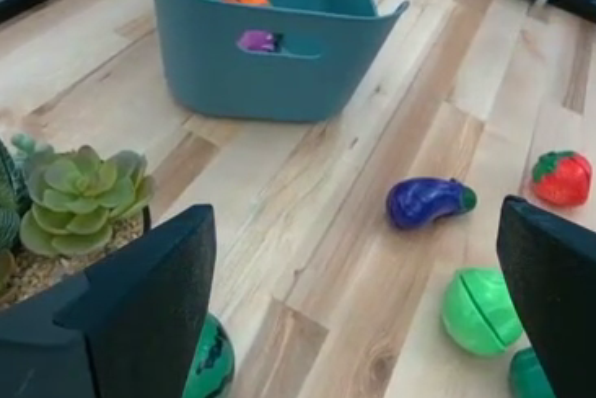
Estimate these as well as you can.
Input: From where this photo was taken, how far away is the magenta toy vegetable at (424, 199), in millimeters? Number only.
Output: 373
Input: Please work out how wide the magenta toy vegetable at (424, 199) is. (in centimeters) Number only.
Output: 3.0
